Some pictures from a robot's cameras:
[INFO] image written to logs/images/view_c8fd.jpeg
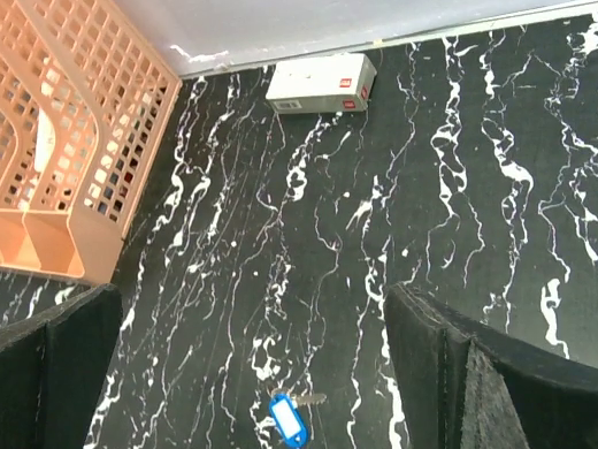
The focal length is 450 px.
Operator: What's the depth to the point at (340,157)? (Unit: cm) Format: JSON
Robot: {"result_cm": 49.9}
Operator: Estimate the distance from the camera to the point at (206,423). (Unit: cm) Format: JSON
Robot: {"result_cm": 42.7}
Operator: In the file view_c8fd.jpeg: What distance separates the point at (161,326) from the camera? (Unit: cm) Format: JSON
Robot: {"result_cm": 49.5}
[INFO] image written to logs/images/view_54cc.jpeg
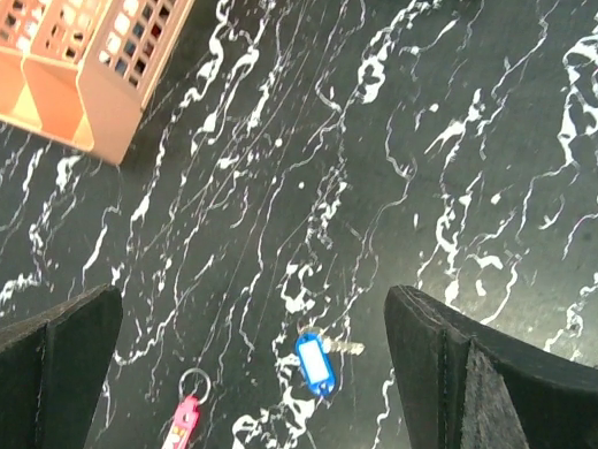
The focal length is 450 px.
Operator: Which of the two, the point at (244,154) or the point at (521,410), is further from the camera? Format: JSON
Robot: {"result": "point at (244,154)"}
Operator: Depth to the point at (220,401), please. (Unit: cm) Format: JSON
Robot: {"result_cm": 37.3}
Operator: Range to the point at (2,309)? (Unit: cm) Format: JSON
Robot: {"result_cm": 48.0}
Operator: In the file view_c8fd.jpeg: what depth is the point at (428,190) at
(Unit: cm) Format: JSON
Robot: {"result_cm": 44.3}
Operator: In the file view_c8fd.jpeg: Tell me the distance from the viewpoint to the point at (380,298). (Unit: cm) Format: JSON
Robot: {"result_cm": 41.6}
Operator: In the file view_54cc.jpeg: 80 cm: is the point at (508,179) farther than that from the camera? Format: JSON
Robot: {"result": false}
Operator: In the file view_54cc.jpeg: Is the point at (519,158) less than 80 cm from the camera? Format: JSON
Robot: {"result": true}
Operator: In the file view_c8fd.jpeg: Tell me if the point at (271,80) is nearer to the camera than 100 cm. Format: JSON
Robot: {"result": true}
